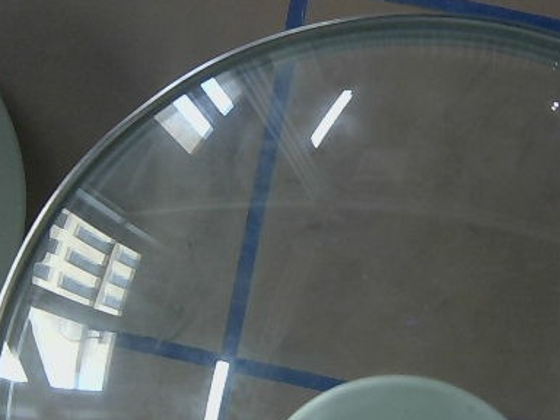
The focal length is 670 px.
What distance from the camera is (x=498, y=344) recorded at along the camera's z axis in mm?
362

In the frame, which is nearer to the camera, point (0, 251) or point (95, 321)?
point (95, 321)

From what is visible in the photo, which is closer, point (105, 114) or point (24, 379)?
point (24, 379)

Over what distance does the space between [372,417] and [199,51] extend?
1.006 ft

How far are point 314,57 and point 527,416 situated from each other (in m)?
0.292

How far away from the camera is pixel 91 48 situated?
1.382ft

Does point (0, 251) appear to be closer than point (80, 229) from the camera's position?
No

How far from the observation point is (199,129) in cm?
21.7

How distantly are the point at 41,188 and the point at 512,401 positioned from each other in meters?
0.314

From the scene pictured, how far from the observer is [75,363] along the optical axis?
0.716 ft

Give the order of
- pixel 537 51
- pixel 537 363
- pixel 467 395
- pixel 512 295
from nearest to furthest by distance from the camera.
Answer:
pixel 467 395 → pixel 537 51 → pixel 512 295 → pixel 537 363

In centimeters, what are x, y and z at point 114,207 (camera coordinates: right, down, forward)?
(-5.0, 0.0, 21.3)

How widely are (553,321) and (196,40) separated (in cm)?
26.4

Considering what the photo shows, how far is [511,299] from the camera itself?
34.7cm

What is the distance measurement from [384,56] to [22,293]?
128 millimetres

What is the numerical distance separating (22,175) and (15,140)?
2.0cm

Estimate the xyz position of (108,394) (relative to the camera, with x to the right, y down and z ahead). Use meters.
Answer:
(-0.057, 0.061, 0.226)

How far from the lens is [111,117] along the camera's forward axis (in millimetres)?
422

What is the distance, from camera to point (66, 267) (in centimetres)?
21.1

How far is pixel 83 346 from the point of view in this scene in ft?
0.720

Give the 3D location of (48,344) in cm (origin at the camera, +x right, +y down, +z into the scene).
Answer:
(-7.0, 4.1, 21.2)

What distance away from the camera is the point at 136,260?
22.3cm

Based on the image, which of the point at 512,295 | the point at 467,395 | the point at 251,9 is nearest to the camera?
the point at 467,395
